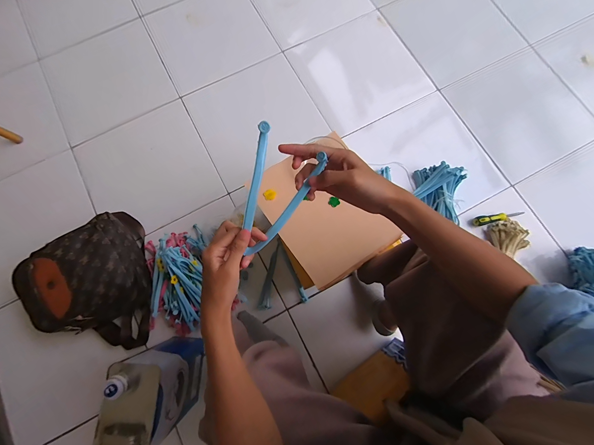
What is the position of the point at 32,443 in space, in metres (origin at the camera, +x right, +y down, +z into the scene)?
(-0.708, 0.592, 0.704)

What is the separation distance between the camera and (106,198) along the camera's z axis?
84.0 centimetres

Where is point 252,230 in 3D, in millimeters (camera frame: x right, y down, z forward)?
(-56, 10, 329)

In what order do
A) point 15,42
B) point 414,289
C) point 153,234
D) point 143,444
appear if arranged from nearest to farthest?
1. point 414,289
2. point 143,444
3. point 153,234
4. point 15,42

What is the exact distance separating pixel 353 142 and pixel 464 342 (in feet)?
3.735

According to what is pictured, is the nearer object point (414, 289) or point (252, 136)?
point (414, 289)

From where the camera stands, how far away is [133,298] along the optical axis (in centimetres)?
68.8

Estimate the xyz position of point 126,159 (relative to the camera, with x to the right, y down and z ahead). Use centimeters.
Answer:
(-57.2, -21.2, 88.1)

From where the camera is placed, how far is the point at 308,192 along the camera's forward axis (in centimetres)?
33.0

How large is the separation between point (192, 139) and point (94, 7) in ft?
2.193

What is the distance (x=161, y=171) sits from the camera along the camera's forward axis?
35.75 inches

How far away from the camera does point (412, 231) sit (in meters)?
0.333

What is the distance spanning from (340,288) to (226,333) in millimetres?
484

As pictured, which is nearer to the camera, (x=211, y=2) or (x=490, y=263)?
(x=490, y=263)

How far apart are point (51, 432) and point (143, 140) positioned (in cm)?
90.4

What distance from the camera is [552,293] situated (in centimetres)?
27.6

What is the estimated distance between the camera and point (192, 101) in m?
0.891

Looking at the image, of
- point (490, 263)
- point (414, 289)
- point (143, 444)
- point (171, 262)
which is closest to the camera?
point (490, 263)

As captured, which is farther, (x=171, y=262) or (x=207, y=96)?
(x=207, y=96)

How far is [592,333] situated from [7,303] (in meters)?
1.255

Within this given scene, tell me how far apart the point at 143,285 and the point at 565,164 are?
1488mm

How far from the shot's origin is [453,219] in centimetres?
75.3

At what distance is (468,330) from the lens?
0.351 m
